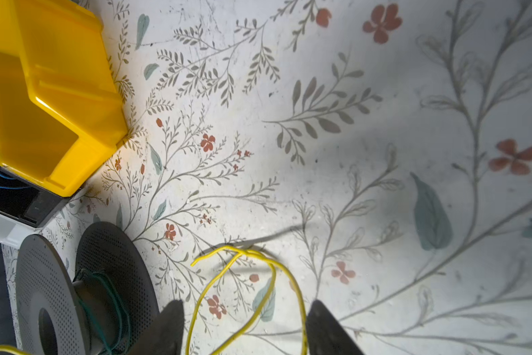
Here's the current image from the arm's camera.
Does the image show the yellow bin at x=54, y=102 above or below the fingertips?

Above

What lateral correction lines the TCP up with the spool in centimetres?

Left by 16.6 centimetres

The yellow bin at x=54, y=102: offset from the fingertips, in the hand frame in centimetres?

Left by 15.2 centimetres, up by 6.0 centimetres and forward by 13.1 centimetres

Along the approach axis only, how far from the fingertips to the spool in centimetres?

6.5 centimetres

